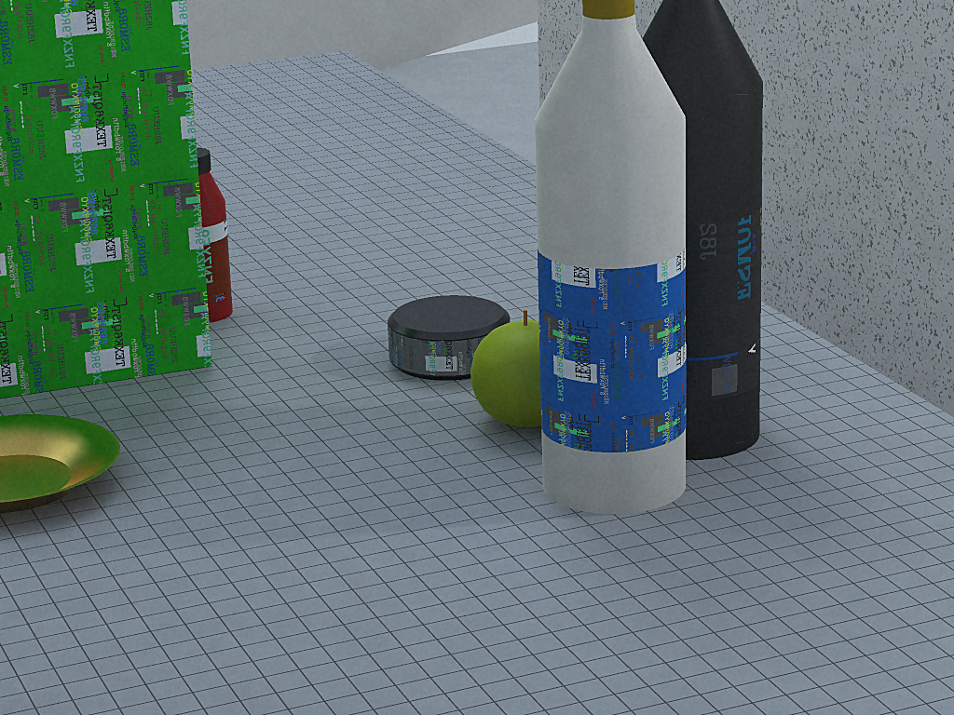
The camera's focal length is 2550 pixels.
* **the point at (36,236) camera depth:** 1.71 meters
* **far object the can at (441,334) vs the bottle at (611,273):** the can
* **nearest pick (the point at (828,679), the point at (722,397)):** the point at (828,679)
